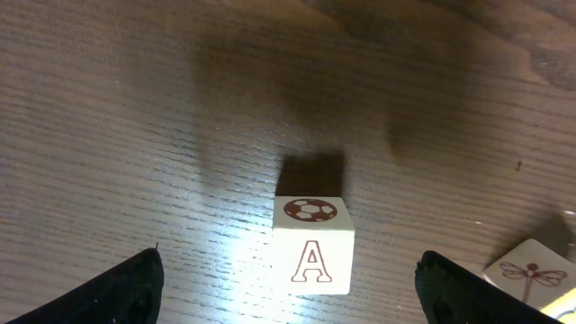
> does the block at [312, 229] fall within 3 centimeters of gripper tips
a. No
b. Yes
b. Yes
